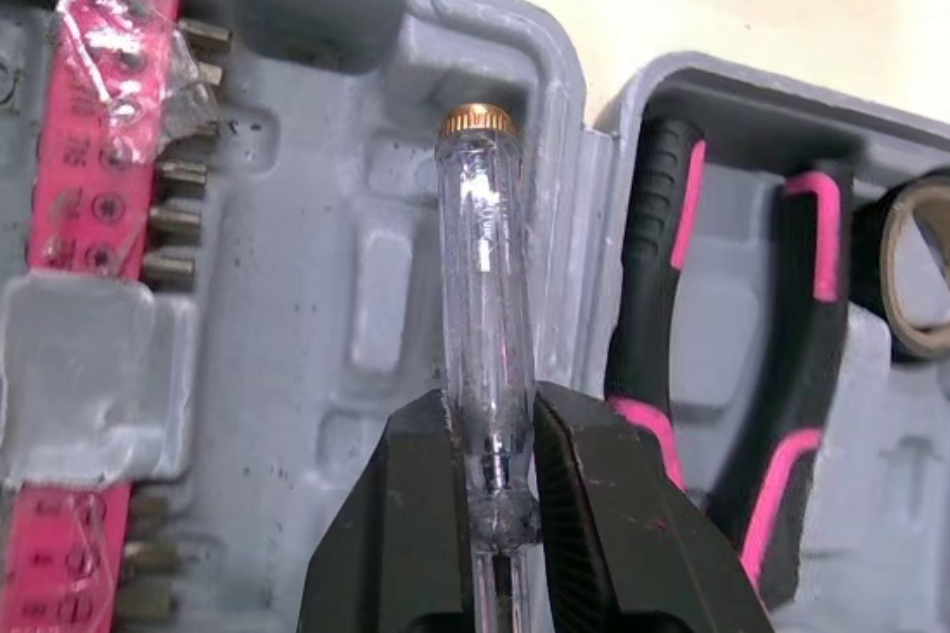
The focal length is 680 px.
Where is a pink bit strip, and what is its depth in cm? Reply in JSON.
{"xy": [810, 182], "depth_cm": 14.3}
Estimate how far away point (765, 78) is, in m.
0.132
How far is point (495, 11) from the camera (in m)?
0.116
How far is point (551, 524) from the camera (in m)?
0.082
